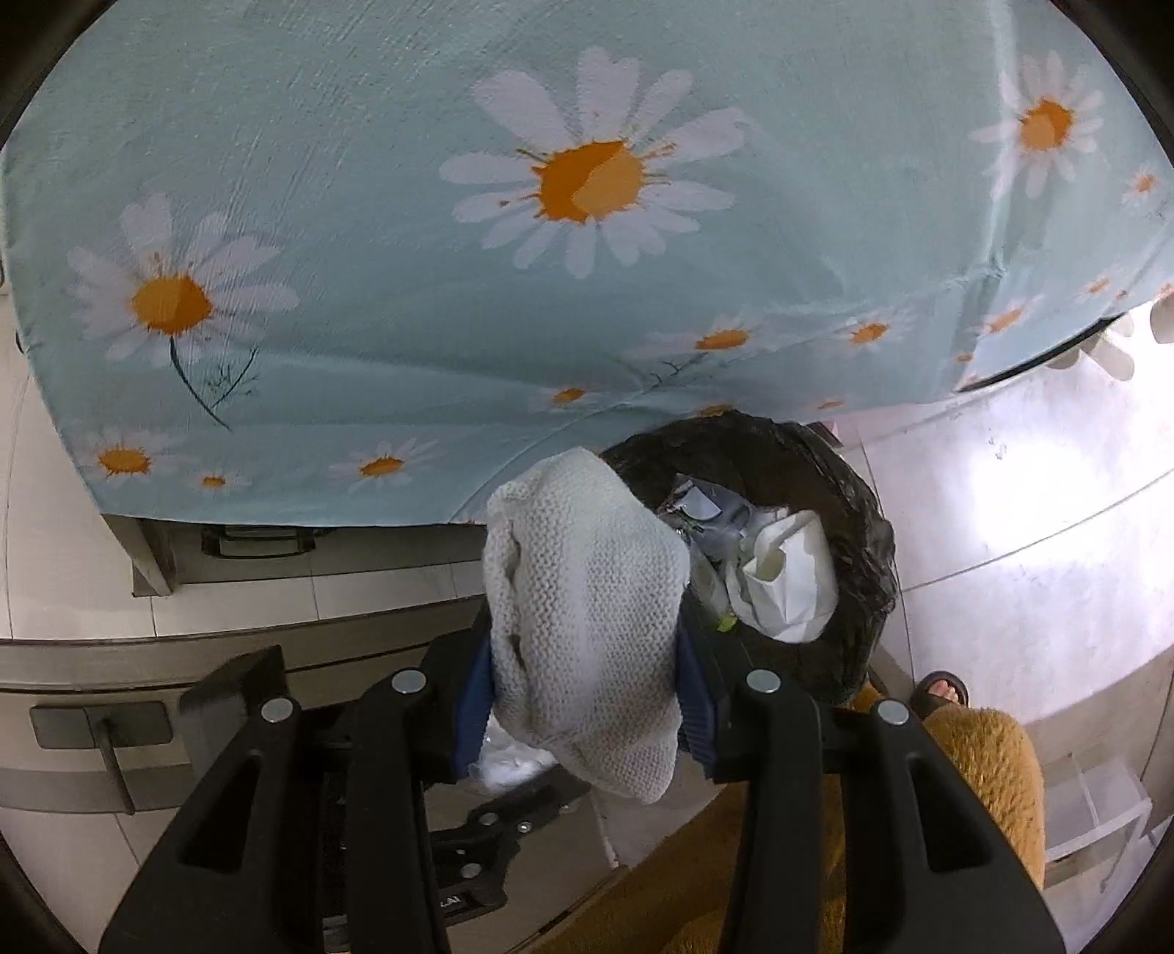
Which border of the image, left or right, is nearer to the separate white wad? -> right
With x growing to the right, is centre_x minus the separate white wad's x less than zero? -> yes
